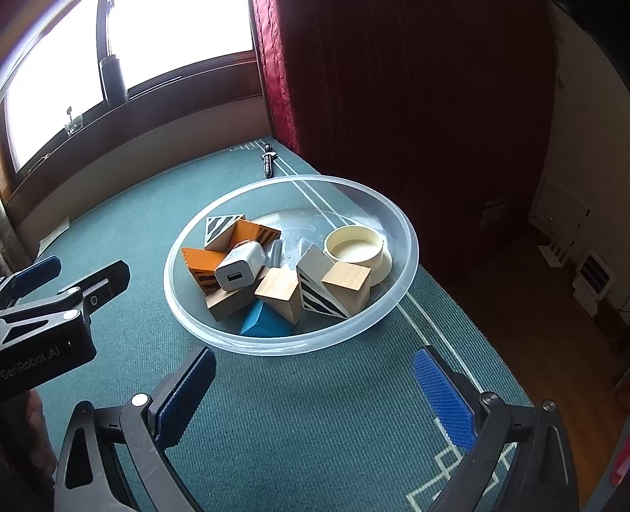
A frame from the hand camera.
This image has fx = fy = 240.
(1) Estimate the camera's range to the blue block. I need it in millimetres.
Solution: roughly 162 mm
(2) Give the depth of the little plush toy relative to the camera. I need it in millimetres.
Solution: no little plush toy visible
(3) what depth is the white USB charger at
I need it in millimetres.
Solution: roughly 170 mm
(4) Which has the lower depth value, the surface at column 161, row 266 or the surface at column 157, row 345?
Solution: the surface at column 157, row 345
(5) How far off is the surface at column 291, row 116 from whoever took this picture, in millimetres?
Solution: roughly 389 mm
